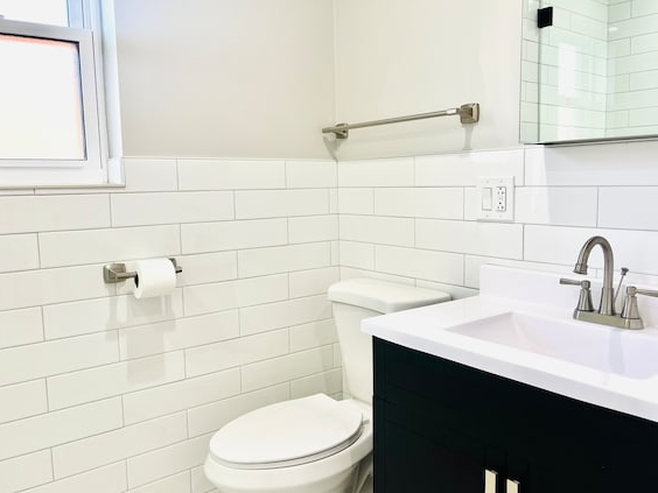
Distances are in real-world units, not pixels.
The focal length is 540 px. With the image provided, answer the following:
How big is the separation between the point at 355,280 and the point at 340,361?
0.42m

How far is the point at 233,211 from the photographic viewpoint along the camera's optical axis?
1.78 m

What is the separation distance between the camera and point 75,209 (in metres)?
1.49

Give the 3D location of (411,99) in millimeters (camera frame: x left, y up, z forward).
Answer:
(-270, 482, 1768)

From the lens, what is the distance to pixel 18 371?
143 centimetres

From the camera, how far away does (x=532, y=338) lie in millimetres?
1359

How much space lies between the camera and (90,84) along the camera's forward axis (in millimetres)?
1625

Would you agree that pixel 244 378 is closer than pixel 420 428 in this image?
No

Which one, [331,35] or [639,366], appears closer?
[639,366]

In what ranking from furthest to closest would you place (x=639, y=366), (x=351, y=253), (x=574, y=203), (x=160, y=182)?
(x=351, y=253) > (x=160, y=182) > (x=574, y=203) > (x=639, y=366)

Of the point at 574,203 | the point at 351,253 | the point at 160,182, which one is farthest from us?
the point at 351,253

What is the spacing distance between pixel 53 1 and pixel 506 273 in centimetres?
153

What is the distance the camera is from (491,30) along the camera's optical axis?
4.95ft

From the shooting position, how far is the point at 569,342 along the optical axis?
1267mm

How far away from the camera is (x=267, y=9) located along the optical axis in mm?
1849

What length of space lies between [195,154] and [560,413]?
4.21ft

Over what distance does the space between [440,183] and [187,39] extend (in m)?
0.91

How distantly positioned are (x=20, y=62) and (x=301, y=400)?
1325 millimetres

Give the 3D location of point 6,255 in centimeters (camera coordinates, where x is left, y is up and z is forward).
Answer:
(83, -2, 140)

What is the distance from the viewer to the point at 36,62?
5.17 feet

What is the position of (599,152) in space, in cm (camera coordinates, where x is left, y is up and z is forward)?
(-64, 23, 128)

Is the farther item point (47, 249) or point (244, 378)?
point (244, 378)

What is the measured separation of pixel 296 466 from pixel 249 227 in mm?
778
